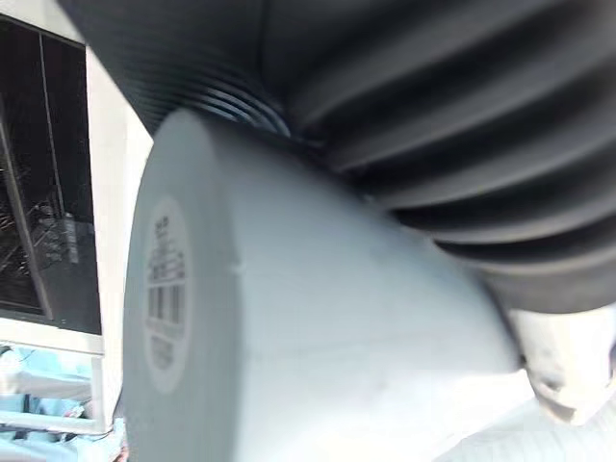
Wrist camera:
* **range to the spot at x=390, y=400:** 63 millimeters
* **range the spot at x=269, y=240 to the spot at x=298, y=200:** 11 millimeters
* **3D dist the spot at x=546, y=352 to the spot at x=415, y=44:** 81 millimeters
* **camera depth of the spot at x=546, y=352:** 76 millimeters
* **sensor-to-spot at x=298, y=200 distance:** 61 millimeters
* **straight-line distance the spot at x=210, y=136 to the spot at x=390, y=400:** 69 millimeters
